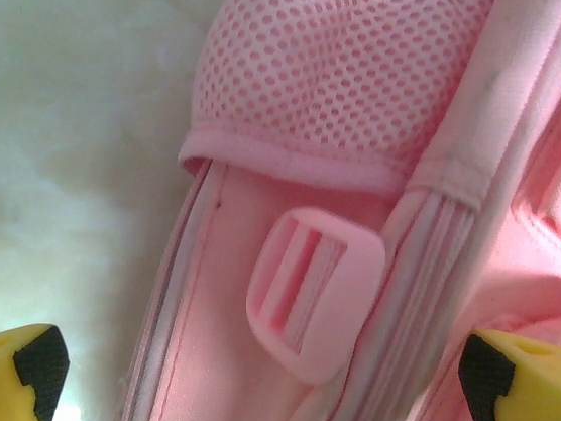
For the point at <137, 400> versus the point at <126, 205>, the deeper object is the point at <126, 205>.
From where the picture was taken, the point at <59, 228> is about 12.6 centimeters away.
The distance of the point at <74, 121> from the point at <76, 171> is about 1.6 centimeters.
The point at <66, 296> has a depth from the camera of 13.0 centimeters.
Measured point to point, the point at <66, 296> and the point at <137, 400> are 4.4 centimeters apart.
From the camera's viewpoint, the farther of the point at <74, 121> and the point at <469, 372> is the point at <74, 121>.
The point at <126, 205> and the point at <469, 372> are 11.4 centimeters apart.
The depth at the point at <76, 171> is 12.7 centimeters.
